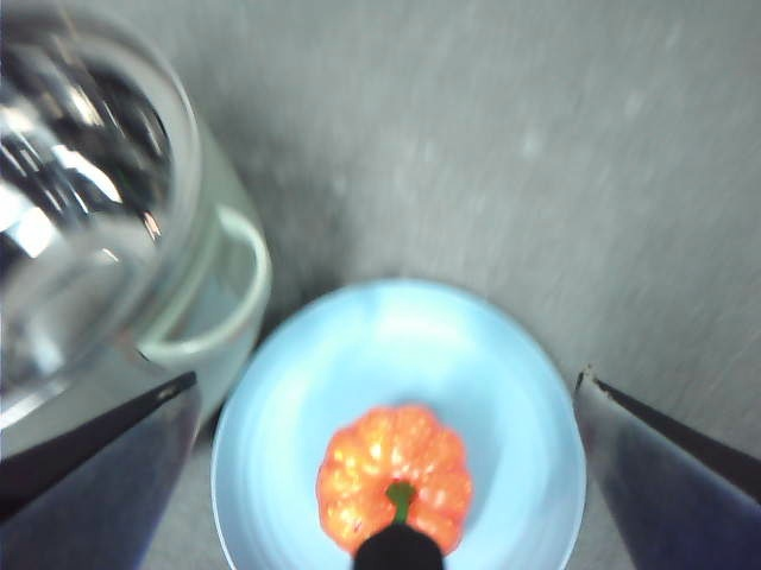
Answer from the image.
Is the blue plate at pixel (287, 453) or the steamer at pixel (202, 297) nearer my end effector? Tell me briefly.
=> The steamer.
How much further along its pointing direction must the tool tip go to reach the level of the orange pumpkin at pixel (395, 480) (metres)? Tell me briefly.
=> Estimated 0.085 m.
How far left/right must the TCP travel to sit in line with the orange pumpkin at pixel (395, 480) (metres)? Tell me briefly.
=> That's 0.003 m to the right.
